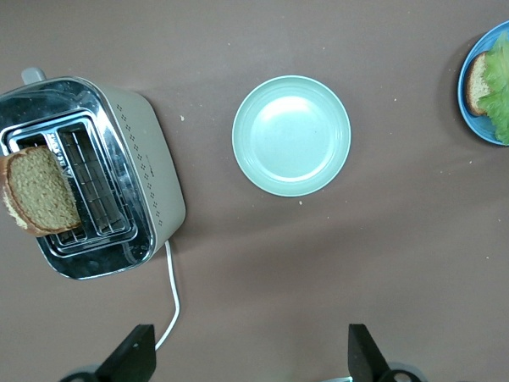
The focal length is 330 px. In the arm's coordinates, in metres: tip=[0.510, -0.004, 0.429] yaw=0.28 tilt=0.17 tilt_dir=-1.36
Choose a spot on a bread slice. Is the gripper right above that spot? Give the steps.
Bread slice: at (36, 194)
Going straight down, the gripper lands at: (270, 180)
Error right in the image ≈ -0.270 m
Error up in the image ≈ 0.024 m (measured parallel to the ground, though from here the point appears below the landing spot)
Image right, in the arm's axes = (cos(yaw), sin(yaw)) = (cos(0.28), sin(0.28)) = (0.961, 0.276)
Image up, in the arm's axes = (-sin(yaw), cos(yaw)) = (-0.276, 0.961)
Move = error right · image right + error up · image up = -0.270 · (0.961, 0.276) + 0.024 · (-0.276, 0.961) = (-0.266, -0.051) m
Target = tip + move = (0.510, -0.004) + (-0.266, -0.051) = (0.244, -0.055) m
Distance to move = √((-0.266)² + (-0.051)²) = 0.271 m
Lined up (within 0.02 m)? 0.271 ≥ 0.02, so no
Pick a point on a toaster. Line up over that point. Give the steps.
Toaster: at (100, 129)
Going straight down, the gripper lands at: (270, 180)
Error right in the image ≈ -0.197 m
Error up in the image ≈ 0.097 m
Image right, in the arm's axes = (cos(yaw), sin(yaw)) = (cos(0.28), sin(0.28)) = (0.961, 0.276)
Image up, in the arm's axes = (-sin(yaw), cos(yaw)) = (-0.276, 0.961)
Move = error right · image right + error up · image up = -0.197 · (0.961, 0.276) + 0.097 · (-0.276, 0.961) = (-0.216, 0.039) m
Target = tip + move = (0.510, -0.004) + (-0.216, 0.039) = (0.294, 0.035) m
Distance to move = √((-0.216)² + 0.039²) = 0.219 m
Lined up to begin with (within 0.02 m)? 0.219 ≥ 0.02, so no
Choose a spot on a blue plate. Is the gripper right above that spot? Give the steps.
Blue plate: at (290, 135)
Going straight down, the gripper lands at: (270, 180)
Error right in the image ≈ 0.038 m
Error up in the image ≈ 0.077 m
Image right, in the arm's axes = (cos(yaw), sin(yaw)) = (cos(0.28), sin(0.28)) = (0.961, 0.276)
Image up, in the arm's axes = (-sin(yaw), cos(yaw)) = (-0.276, 0.961)
Move = error right · image right + error up · image up = 0.038 · (0.961, 0.276) + 0.077 · (-0.276, 0.961) = (0.015, 0.084) m
Target = tip + move = (0.510, -0.004) + (0.015, 0.084) = (0.525, 0.080) m
Distance to move = √(0.015² + 0.084²) = 0.085 m
Lined up (within 0.02 m)? 0.085 ≥ 0.02, so no
